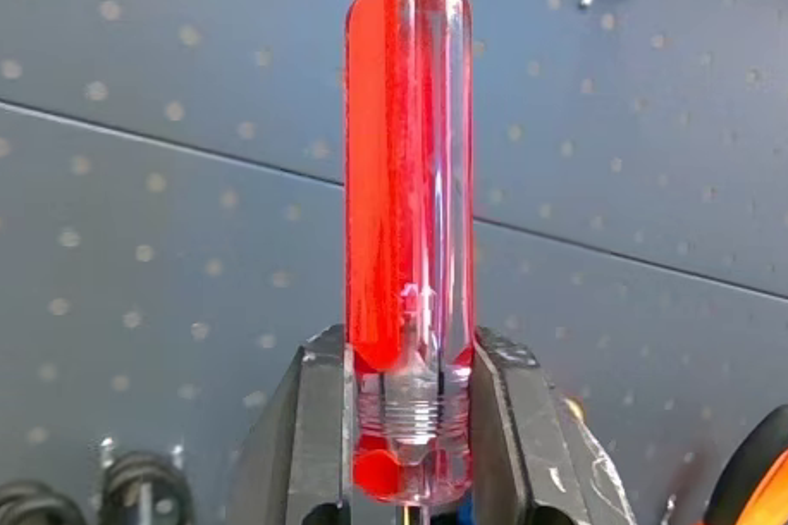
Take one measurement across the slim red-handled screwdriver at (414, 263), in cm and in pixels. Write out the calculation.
Actual size ≈ 2.1 cm
Opposite edges: (346, 263), (472, 263)
Size in the image = 472 − 346 = 126 px
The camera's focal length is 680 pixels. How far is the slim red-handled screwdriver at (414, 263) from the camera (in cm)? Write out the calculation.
Depth = focal length × actual size ÷ size in the image = 680 × 2.1 ÷ 126 = 11.3 cm
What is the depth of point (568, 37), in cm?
25.3
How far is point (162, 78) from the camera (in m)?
0.218
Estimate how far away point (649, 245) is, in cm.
29.0
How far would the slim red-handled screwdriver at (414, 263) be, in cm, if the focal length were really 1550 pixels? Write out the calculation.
Depth = focal length × actual size ÷ size in the image = 1550 × 2.1 ÷ 126 = 25.8 cm
